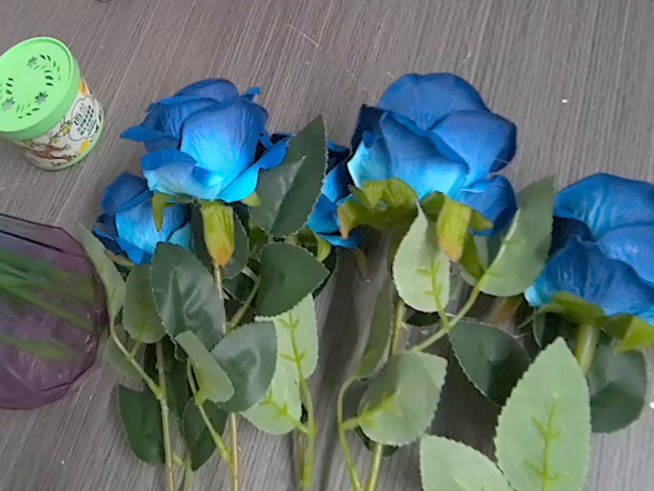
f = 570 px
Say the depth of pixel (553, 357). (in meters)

It's 0.253 meters away.

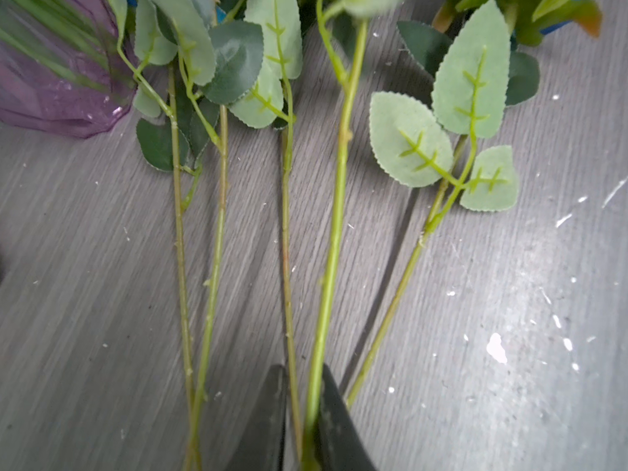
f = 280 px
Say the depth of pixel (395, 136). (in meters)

It's 0.121 meters away.

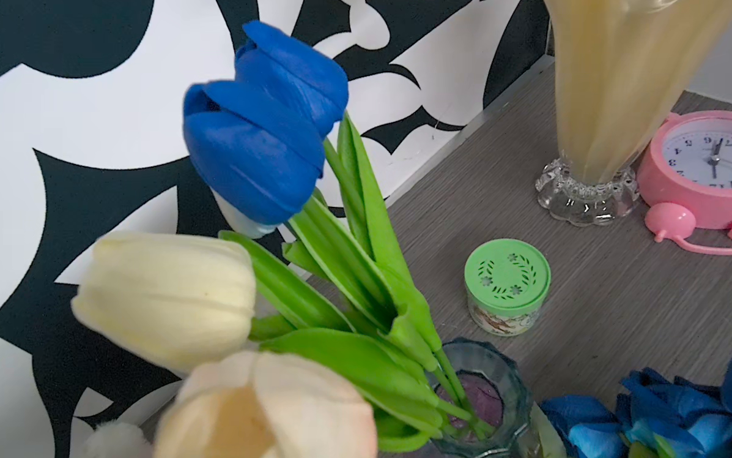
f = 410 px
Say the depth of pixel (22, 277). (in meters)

It's 0.281 meters away.

